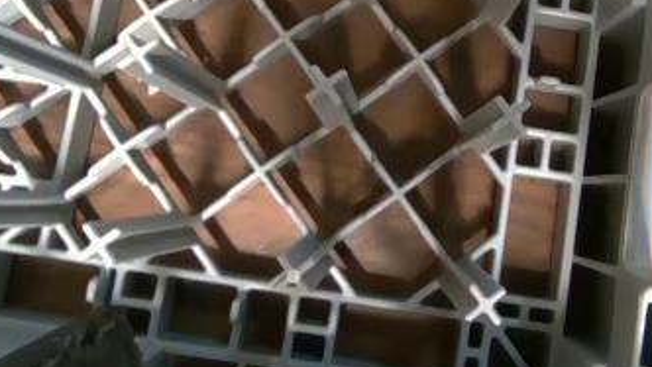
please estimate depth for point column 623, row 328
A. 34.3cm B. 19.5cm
B. 19.5cm
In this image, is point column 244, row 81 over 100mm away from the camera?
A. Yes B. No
A. Yes
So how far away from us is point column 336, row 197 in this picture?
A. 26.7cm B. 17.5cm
A. 26.7cm
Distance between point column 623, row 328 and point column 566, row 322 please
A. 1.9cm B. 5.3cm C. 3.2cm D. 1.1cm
B. 5.3cm
